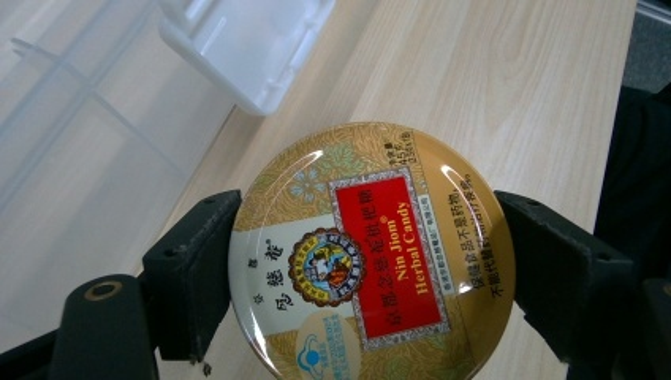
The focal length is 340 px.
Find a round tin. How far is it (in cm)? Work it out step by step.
Position in the image: (371, 265)
Opposite edges: (230, 250), (511, 250)
Apparent size = 511 - 230 = 281 px
Real size: about 6.6 cm
Distance from the camera = focal length * real size / apparent size = 340 * 6.6 / 281 = 8.0 cm
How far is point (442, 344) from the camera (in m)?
0.076
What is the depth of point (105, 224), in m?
0.172
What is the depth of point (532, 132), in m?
0.203
